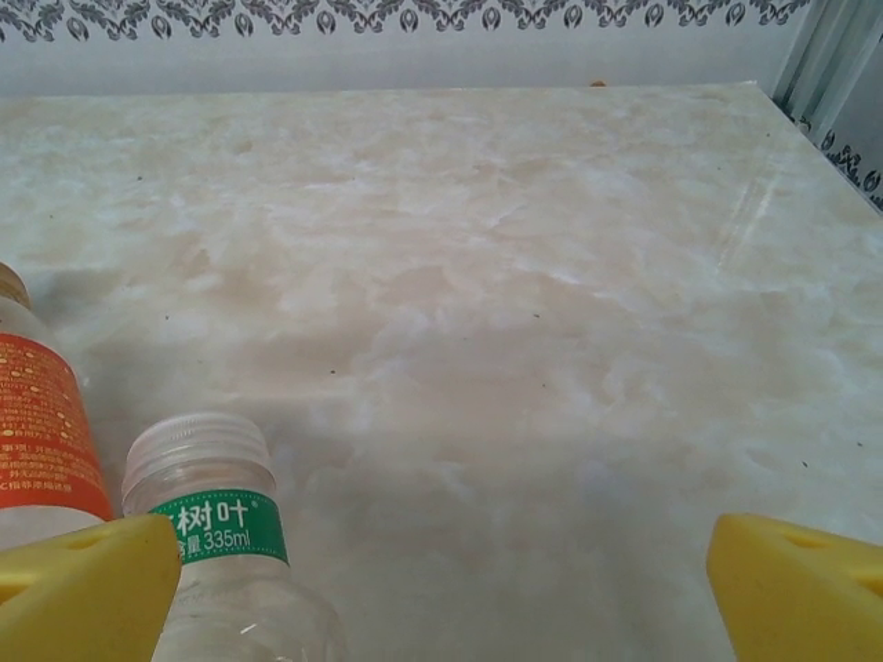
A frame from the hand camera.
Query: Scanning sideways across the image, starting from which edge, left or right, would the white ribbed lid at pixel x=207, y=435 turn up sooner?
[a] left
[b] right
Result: a
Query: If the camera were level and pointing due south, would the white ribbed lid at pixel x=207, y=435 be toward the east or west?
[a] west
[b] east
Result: b
